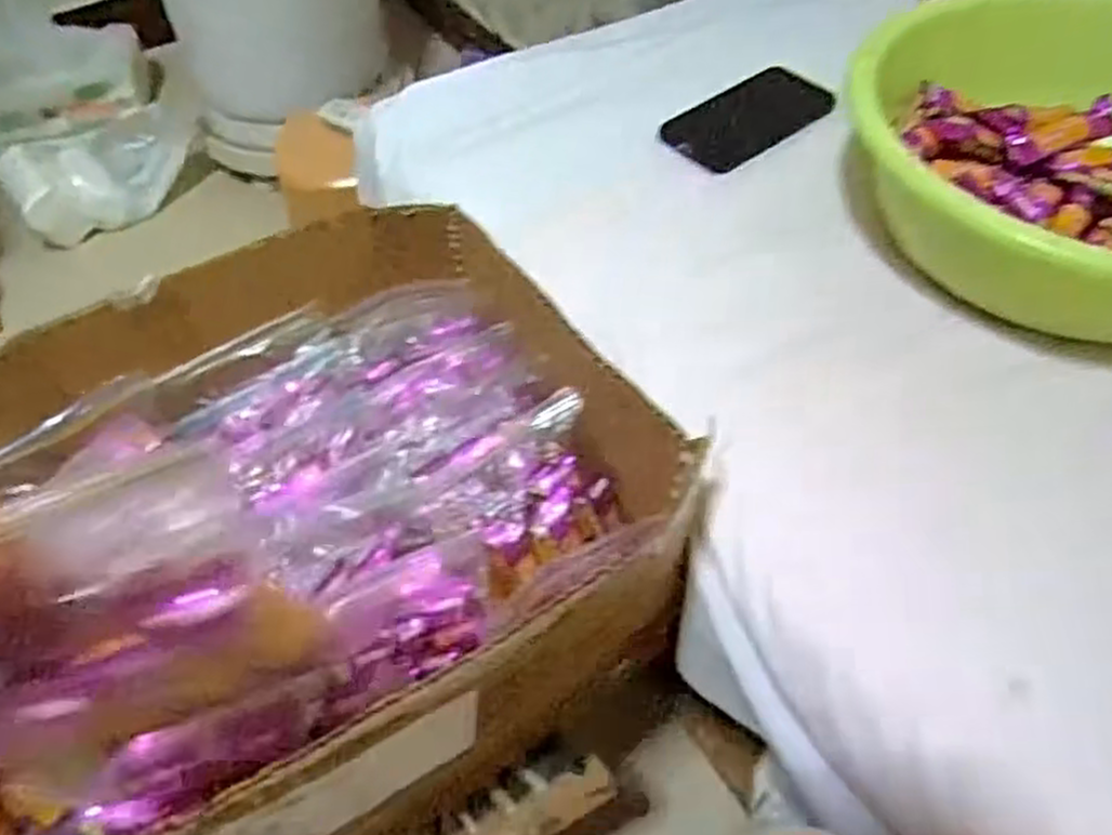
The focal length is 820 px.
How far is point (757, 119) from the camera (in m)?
0.713
